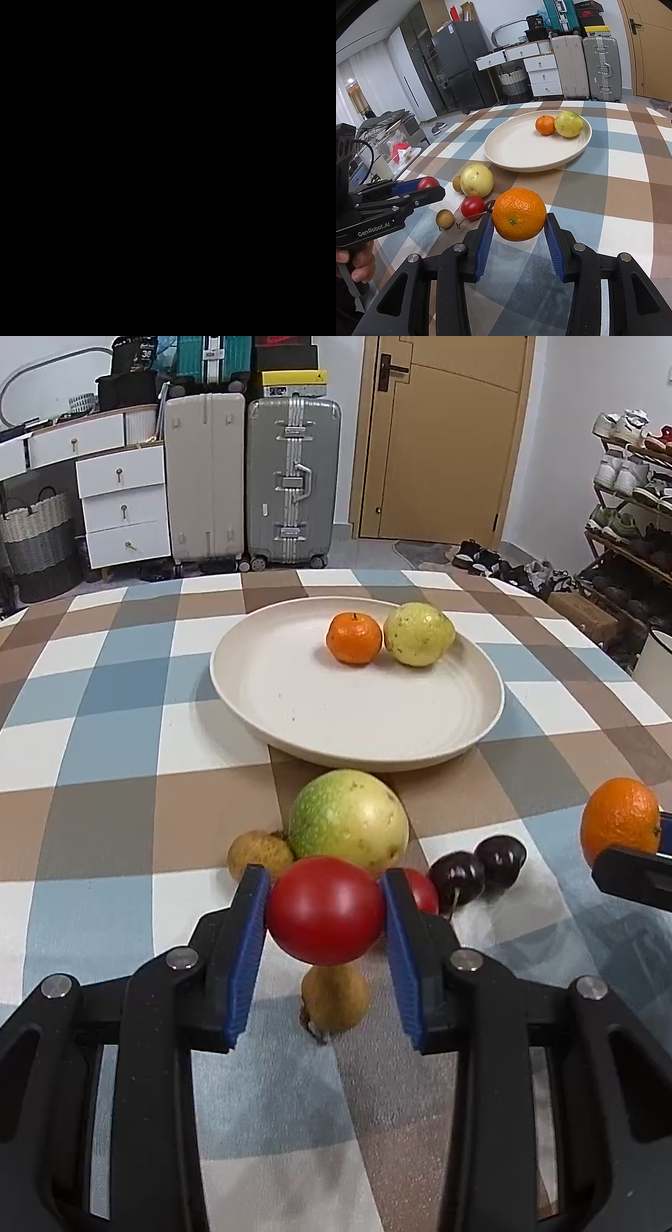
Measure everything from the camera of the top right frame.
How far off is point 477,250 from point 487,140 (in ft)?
0.91

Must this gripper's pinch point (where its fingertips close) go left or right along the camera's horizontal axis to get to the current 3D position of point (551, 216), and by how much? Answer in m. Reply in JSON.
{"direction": "right", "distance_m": 0.022}

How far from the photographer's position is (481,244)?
8.2 centimetres

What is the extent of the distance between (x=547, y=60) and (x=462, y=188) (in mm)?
1855

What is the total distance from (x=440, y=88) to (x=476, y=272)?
128.53 inches

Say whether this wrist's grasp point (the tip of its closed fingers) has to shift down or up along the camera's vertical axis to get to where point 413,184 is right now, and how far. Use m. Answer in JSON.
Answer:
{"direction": "up", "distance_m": 0.028}

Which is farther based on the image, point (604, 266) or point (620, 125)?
point (620, 125)

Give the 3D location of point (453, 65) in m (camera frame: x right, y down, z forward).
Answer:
(-0.832, -1.613, 2.018)

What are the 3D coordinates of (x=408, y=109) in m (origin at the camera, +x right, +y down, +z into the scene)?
(-2.374, -1.449, 3.203)

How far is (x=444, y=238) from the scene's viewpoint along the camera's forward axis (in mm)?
212

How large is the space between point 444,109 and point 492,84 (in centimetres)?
137.3

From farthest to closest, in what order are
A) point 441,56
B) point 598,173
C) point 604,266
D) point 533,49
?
point 441,56 > point 533,49 > point 598,173 > point 604,266

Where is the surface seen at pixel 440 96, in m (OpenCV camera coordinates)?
(-1.299, -1.451, 2.777)

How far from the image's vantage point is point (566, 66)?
142.0 centimetres

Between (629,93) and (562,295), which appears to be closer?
(562,295)

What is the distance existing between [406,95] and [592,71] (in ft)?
12.68

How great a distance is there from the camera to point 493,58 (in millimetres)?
1710

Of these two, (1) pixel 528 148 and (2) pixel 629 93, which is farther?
(2) pixel 629 93

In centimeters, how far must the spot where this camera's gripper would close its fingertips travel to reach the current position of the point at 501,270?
7.7

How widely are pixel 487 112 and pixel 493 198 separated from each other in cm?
45.4

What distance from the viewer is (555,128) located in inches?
12.33

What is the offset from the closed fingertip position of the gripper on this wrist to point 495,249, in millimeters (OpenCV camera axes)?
(-25, 53, 50)

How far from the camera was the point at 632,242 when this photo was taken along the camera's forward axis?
0.385 ft

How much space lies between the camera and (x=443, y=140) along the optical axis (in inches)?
21.04

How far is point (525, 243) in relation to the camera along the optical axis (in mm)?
171

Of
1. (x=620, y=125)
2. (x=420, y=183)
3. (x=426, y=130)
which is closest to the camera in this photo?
(x=420, y=183)

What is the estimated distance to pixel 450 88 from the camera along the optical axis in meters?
2.58
